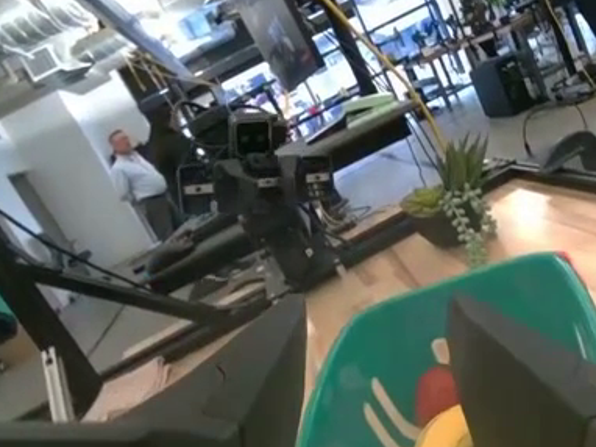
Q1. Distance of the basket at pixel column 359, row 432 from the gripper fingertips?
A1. It's 236mm.

